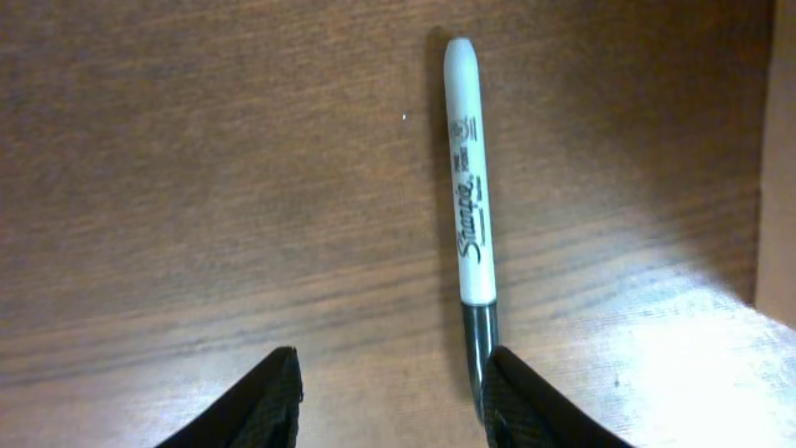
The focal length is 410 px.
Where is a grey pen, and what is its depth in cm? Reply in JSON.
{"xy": [463, 88], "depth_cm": 12.7}
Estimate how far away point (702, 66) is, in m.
0.13
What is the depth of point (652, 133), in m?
0.14
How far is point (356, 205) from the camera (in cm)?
14.3
